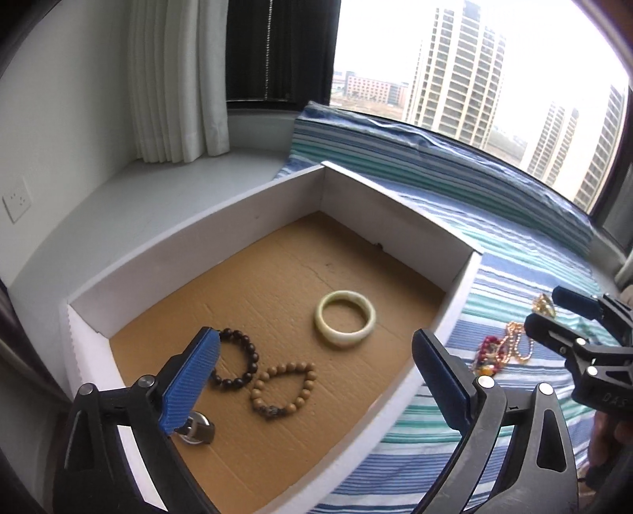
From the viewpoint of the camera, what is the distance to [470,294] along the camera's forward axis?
14.38 inches

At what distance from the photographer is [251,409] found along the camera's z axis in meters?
0.224

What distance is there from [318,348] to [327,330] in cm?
2.5

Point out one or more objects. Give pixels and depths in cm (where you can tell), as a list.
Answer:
- dark bead bracelet [237, 360]
- watch [196, 429]: 16.7 cm
- pale jade bangle [345, 323]
- pink-gold bead necklace [514, 344]
- white box [190, 245]: 30.1 cm
- striped cushion [395, 146]: 58.5 cm

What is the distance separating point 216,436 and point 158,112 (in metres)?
0.806

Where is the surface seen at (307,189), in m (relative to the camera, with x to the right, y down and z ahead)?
(-0.012, -0.127, 0.423)

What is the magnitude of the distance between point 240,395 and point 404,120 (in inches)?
33.31

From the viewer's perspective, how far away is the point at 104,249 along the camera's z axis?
37.2 cm

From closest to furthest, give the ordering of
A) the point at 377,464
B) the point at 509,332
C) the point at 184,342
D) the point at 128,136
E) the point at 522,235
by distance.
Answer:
the point at 377,464 → the point at 184,342 → the point at 509,332 → the point at 522,235 → the point at 128,136

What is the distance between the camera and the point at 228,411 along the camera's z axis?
21.8cm

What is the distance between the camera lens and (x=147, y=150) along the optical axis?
24.25 inches

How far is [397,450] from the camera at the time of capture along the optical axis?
0.200 metres

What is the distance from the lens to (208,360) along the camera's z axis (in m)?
0.097

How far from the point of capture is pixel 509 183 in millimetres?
535

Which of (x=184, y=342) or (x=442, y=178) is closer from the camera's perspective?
(x=184, y=342)

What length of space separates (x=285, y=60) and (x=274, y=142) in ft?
0.997

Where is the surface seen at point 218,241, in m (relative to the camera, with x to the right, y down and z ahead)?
(-0.141, -0.029, 0.339)

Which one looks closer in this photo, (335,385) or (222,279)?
(335,385)
